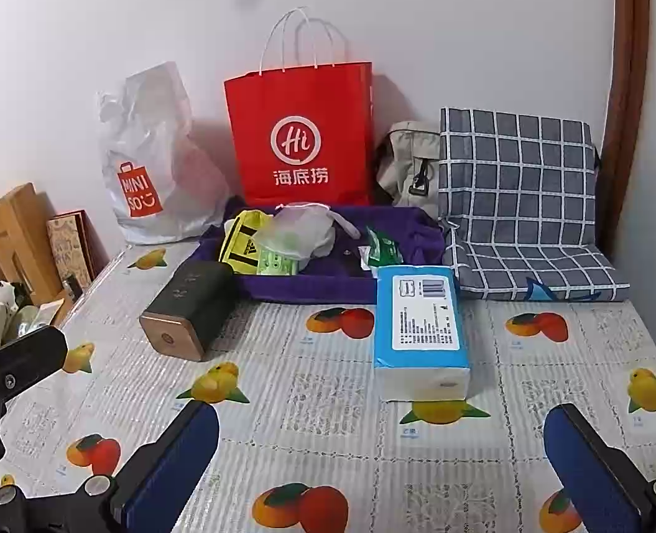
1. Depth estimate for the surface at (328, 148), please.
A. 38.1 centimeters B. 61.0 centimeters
B
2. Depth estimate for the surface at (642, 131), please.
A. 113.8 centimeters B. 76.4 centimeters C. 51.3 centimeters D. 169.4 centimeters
C
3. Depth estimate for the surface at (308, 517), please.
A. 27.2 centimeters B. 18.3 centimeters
A
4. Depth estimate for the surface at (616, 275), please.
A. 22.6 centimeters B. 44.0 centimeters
B
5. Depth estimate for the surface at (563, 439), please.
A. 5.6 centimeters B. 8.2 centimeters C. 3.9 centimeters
B
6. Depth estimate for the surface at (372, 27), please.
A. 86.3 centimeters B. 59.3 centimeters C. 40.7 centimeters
B
